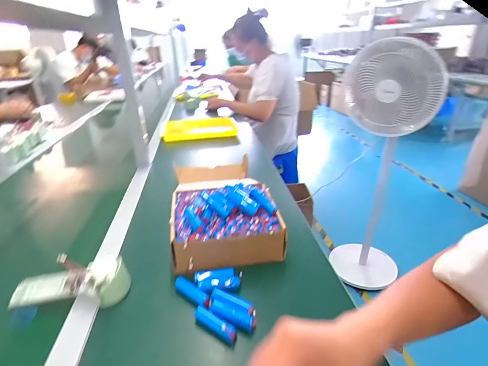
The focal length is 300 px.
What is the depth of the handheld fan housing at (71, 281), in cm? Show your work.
Edges: (17, 285), (131, 283)
Real size ≈ 17.7 cm
Size in pixels = √((131 - 17)² + (285 - 283)²) = 114 px
Depth = focal length · real size / size in pixels = 300 · 17.7 / 114 = 46.6 cm
